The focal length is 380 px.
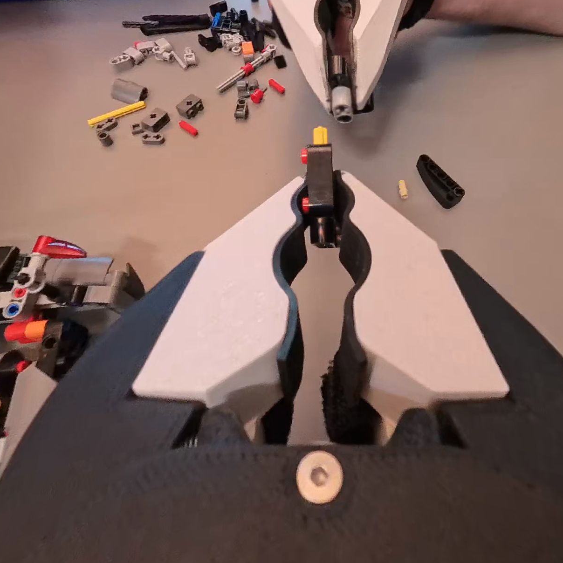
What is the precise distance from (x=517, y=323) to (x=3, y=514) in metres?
0.09

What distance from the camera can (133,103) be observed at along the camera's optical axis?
0.27 meters

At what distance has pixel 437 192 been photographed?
0.22 meters

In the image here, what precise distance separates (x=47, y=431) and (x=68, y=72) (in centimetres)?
31.6

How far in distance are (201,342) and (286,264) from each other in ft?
0.11

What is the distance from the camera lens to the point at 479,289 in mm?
80

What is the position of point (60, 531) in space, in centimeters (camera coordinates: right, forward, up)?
(-2.5, 5.4, -2.8)

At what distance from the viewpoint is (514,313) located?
0.07 metres

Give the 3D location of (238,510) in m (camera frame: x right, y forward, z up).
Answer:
(-0.004, 0.053, -0.027)

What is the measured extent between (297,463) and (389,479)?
12 mm

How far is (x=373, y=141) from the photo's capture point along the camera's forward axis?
0.808 ft

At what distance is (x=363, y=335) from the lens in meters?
0.07

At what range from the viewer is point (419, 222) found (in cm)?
22.2

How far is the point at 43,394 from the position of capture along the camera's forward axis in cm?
15.6

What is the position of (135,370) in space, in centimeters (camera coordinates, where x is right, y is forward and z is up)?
(-2.5, 7.4, -1.4)

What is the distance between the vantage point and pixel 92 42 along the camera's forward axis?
299 millimetres
